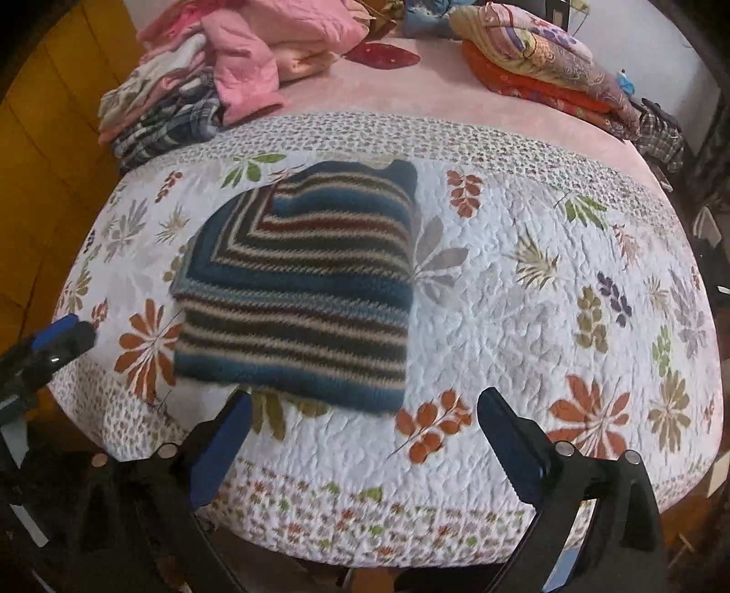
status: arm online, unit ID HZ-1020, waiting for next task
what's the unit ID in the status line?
The unit ID is HZ-1020.

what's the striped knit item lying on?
It's on the white quilted cover with the leaf print.

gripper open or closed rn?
Open

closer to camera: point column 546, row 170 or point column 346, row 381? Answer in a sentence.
Point column 346, row 381 sits closer.

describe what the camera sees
A folded striped knit item lies on a white leaf-patterned quilted cover, with piles of folded fabric at the back and dark gripper fingers in the foreground.

